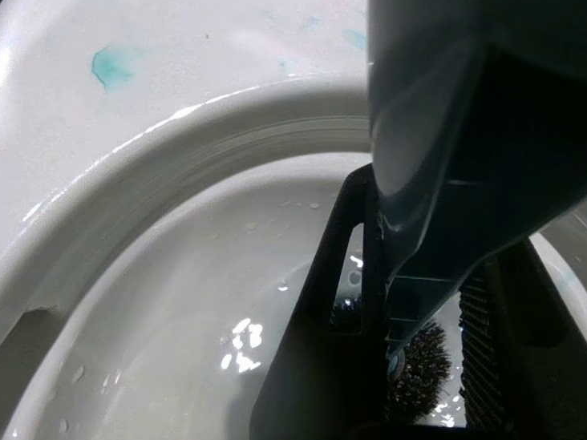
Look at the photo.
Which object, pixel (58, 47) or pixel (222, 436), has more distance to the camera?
Pixel (222, 436)

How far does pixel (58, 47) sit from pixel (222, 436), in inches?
Around 8.6 inches

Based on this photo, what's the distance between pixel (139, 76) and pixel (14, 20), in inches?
Around 2.0 inches

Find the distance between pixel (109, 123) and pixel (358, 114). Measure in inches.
Around 3.8 inches

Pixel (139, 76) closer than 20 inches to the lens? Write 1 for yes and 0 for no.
1

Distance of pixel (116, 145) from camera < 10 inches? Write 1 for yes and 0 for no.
1

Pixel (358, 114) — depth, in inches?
Around 8.5 inches

